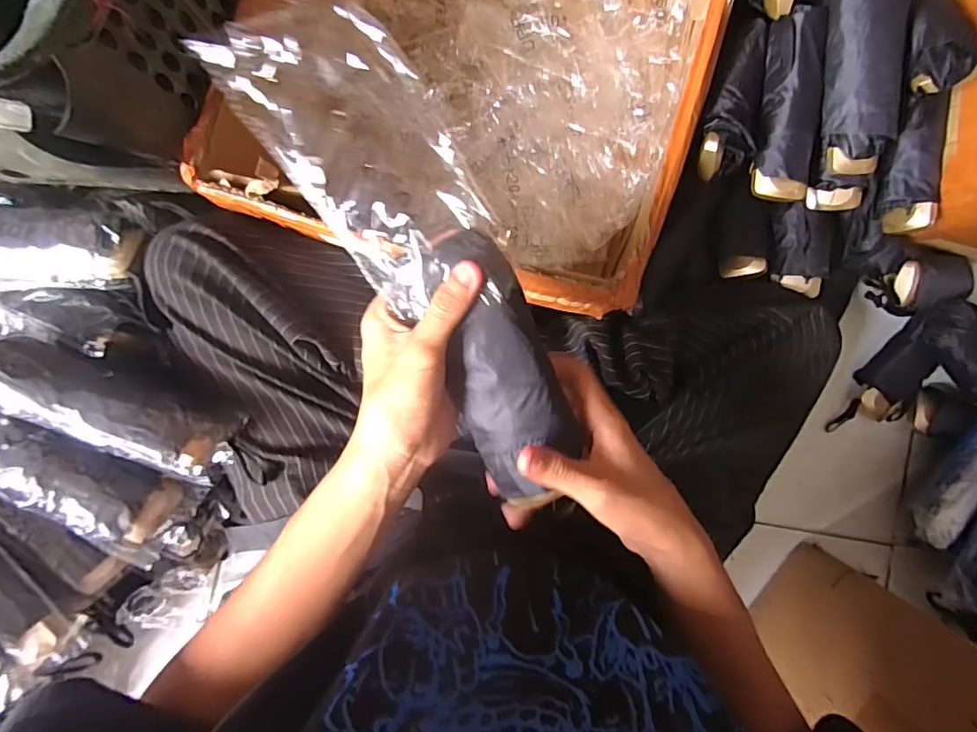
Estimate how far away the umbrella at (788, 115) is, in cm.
49.4
